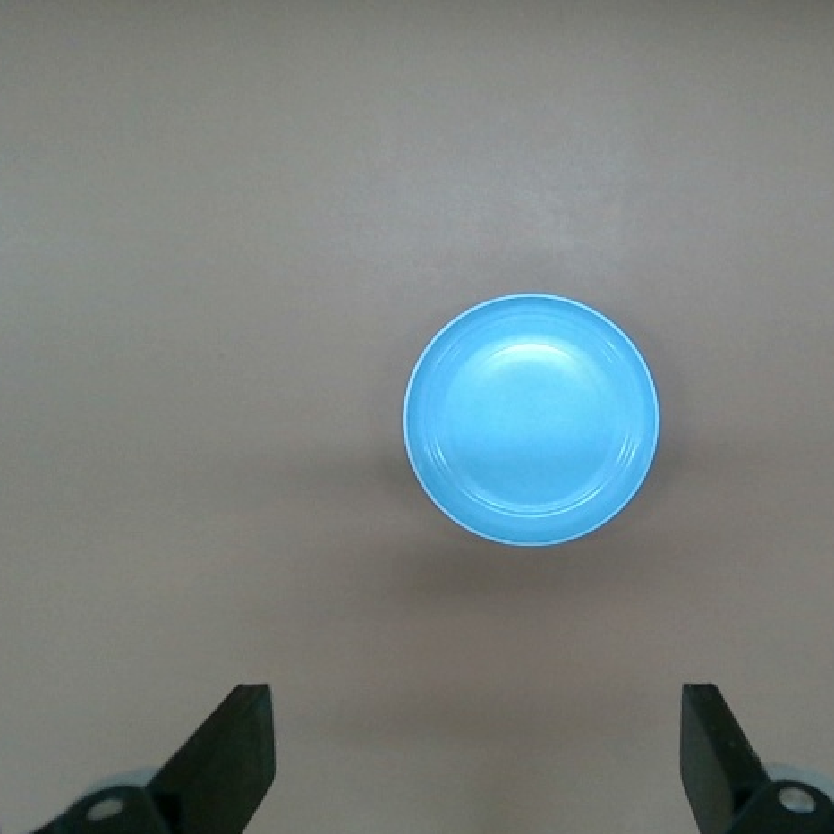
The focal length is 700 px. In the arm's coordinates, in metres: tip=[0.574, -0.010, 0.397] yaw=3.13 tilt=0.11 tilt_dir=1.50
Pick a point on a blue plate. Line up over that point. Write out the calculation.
Blue plate: at (530, 416)
Going straight down, the gripper lands at: (512, 418)
Error right in the image ~ 0.014 m
Error up in the image ~ 0.001 m
Image right, in the arm's axes = (cos(yaw), sin(yaw)) = (cos(3.13), sin(3.13)) = (-1.000, 0.012)
Image up, in the arm's axes = (-sin(yaw), cos(yaw)) = (-0.012, -1.000)
Move = error right * image right + error up * image up = 0.014 * (-1.000, 0.012) + 0.001 * (-0.012, -1.000) = (-0.014, -0.001) m
Target = tip + move = (0.574, -0.010) + (-0.014, -0.001) = (0.560, -0.011) m
Distance to move = sqrt((-0.014)**2 + (-0.001)**2) = 0.014 m
Lined up already (within 0.02 m)? 0.014 < 0.02, so yes
